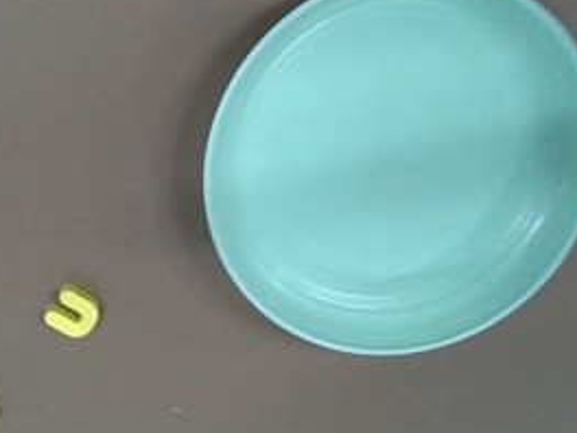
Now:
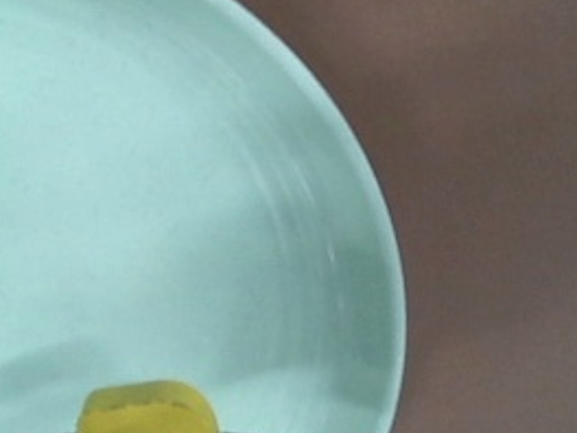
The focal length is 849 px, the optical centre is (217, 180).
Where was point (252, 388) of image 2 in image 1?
[515, 206]
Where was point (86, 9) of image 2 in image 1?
[496, 25]
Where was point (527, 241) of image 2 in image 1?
out of view
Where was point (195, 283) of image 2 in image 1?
[502, 152]
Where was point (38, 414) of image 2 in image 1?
[417, 204]
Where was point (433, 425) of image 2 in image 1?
out of view
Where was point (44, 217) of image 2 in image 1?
[448, 111]
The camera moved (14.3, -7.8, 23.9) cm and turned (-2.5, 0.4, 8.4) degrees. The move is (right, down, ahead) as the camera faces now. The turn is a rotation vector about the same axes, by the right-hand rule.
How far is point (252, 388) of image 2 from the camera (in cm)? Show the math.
In image 1: (515, 206)
Lens distortion: small
Without the rotation = (515, 206) rotated by (2.5, -0.4, -8.4) degrees = (506, 126)
Disparity in y = 126 - 388 = -262 px
Pixels from centre = 126 - 180 = -54 px
Depth = (focal length * move down - pixels from centre * move ahead) / disparity = (849 * (-7.8) - (-54) * 23.9) / (-262) = (-6622.2 - (-1290.6)) / (-262) = -5331.6 / (-262) = 20.3 cm
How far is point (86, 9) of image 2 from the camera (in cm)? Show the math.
In image 1: (496, 25)
Lens distortion: small
Without the rotation = (496, 25) rotated by (2.5, -0.4, -8.4) degrees = (464, -52)
Disparity in x = 464 - 86 = 378 px
Pixels from centre = 464 - 217 = 247 px
Depth = (focal length * move right - pixels from centre * move ahead) / disparity = (849 * 14.3 - 247 * 23.9) / 378 = (12140.7 - 5903.3) / 378 = 6237.4 / 378 = 16.5 cm
